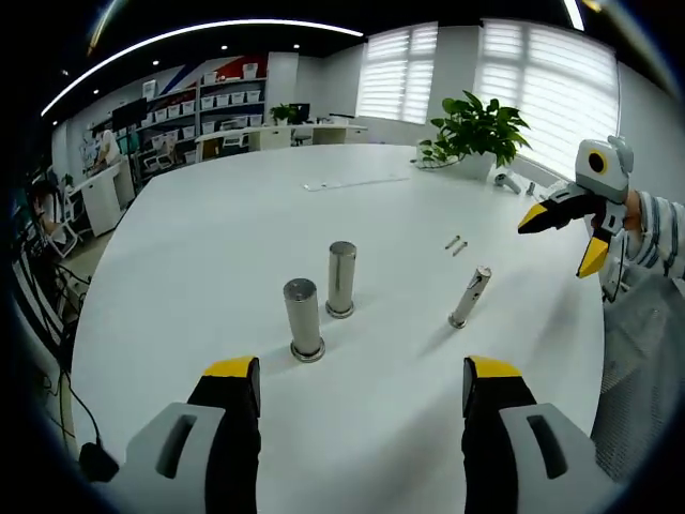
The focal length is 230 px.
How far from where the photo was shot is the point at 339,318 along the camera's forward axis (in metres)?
0.191

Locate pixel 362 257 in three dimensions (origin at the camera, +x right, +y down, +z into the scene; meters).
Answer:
(0.006, -0.005, 0.268)

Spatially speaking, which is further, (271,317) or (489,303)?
(489,303)

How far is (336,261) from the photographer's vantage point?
0.530 feet

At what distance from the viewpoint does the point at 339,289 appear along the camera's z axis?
0.582 feet

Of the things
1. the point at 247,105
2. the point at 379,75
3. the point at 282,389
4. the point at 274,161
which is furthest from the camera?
the point at 247,105

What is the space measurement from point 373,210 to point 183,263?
1.006ft

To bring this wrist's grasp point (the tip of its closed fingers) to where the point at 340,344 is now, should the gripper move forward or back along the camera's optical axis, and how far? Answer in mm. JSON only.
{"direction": "forward", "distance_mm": 55}

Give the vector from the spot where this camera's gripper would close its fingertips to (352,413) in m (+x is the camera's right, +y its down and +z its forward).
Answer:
(-0.007, 0.042, 0.010)

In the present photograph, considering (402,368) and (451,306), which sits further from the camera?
(451,306)

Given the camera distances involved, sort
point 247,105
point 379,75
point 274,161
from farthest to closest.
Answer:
point 247,105 → point 379,75 → point 274,161

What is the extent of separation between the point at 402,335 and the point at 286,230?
210 mm

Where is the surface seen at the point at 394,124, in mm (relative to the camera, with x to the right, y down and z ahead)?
(567, -2113, 3007)

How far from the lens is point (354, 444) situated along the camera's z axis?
107 mm

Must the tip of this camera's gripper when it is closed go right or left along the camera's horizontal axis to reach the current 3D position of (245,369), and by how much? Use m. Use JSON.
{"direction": "left", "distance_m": 0.053}

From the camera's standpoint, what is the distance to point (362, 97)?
11.069ft

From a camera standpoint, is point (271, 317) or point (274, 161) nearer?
point (271, 317)

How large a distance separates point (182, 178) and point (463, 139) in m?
0.981

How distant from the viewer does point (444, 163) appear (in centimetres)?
76.5

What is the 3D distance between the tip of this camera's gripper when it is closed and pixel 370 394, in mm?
42

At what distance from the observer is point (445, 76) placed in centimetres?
198.9

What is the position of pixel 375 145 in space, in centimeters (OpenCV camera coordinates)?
(9.6, -64.1, 112.6)

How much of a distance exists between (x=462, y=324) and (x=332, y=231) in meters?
0.206

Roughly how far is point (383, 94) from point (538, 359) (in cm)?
401.9

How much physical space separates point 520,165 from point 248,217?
2.485 meters

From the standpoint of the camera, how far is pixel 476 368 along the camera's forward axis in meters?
0.090

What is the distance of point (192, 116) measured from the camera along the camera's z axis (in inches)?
112.42
